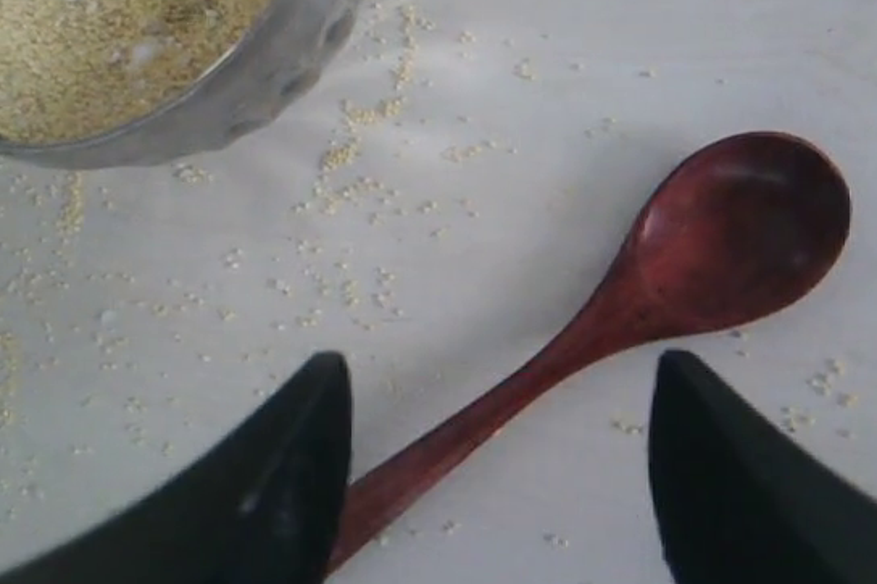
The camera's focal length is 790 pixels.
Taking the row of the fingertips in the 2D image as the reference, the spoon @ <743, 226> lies above it.
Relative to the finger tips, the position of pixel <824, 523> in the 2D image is lower.
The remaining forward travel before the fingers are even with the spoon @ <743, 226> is 2.9 inches.
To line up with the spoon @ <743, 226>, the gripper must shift right.
